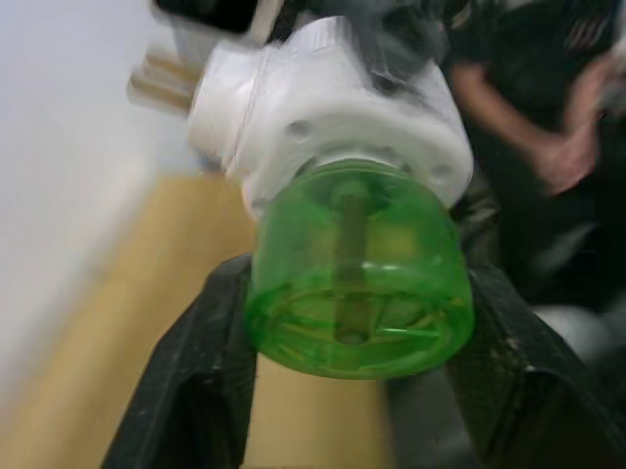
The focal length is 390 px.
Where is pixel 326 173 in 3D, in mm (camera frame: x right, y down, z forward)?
(3, -12, 77)

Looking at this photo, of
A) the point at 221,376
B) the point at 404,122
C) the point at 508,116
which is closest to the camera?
the point at 221,376

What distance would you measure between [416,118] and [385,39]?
0.94 inches

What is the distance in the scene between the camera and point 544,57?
0.870 meters

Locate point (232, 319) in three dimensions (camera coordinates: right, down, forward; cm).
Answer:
(-1.4, 1.5, 6.7)

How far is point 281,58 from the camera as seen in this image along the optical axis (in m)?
0.096

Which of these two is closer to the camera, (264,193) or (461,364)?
(461,364)

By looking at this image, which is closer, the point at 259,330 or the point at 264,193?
the point at 259,330

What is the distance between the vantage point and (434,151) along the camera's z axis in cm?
8.6

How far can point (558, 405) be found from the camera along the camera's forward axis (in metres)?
0.057

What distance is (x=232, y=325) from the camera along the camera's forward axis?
0.066 m

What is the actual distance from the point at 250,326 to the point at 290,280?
13 millimetres

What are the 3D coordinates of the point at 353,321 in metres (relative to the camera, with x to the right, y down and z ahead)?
(0.007, 0.016, 0.068)

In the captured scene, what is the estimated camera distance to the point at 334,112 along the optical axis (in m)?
0.082

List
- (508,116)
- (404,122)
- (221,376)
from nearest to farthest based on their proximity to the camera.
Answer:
(221,376) → (404,122) → (508,116)

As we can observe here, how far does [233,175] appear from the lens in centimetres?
9.8

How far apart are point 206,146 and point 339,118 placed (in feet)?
0.126

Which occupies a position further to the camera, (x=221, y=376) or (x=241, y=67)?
(x=241, y=67)

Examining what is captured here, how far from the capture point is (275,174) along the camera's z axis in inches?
3.61

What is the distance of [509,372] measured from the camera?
0.061 m

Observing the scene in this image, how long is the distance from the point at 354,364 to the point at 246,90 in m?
0.067

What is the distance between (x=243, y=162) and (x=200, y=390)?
5.4 centimetres
